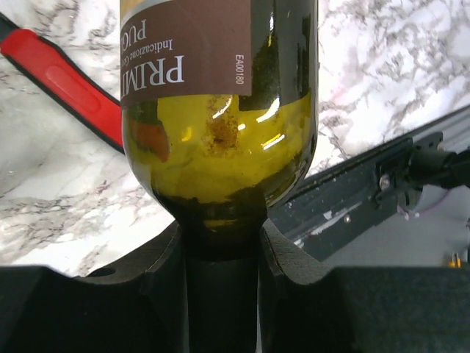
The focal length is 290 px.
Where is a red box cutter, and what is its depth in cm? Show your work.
Pixel: (37, 56)
Endpoints: (50, 96), (76, 65)
Size in the image = √((76 - 50)² + (96 - 65)²) = 40 px
Actual size ≈ 3.1 cm
Depth = focal length · actual size / size in the image = 290 · 3.1 / 40 = 22.5 cm
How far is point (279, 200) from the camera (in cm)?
10.7
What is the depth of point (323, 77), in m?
0.374
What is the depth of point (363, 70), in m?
0.412
